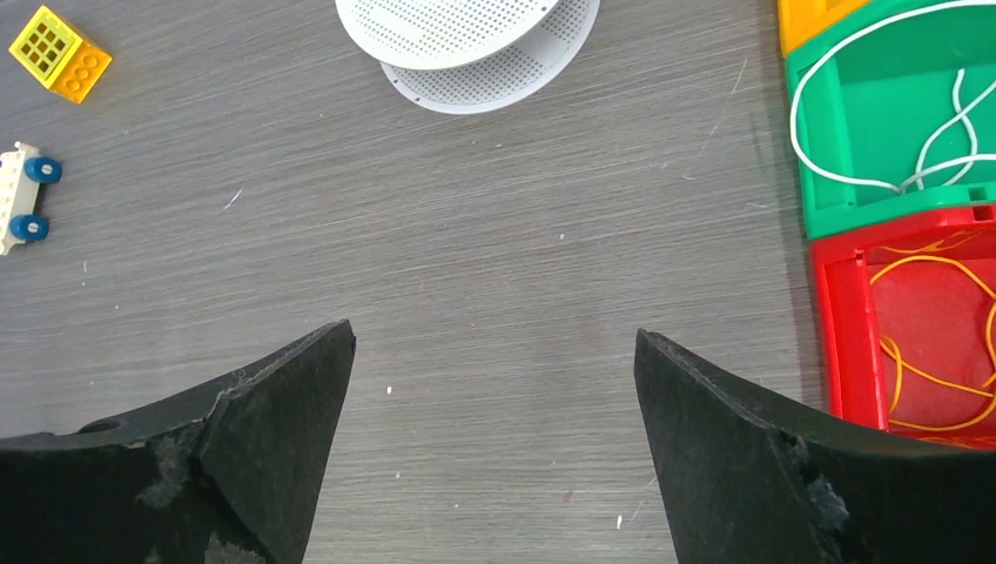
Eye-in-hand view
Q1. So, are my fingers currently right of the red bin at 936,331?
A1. no

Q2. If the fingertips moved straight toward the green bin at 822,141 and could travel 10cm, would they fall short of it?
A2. yes

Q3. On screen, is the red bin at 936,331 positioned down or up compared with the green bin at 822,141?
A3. down

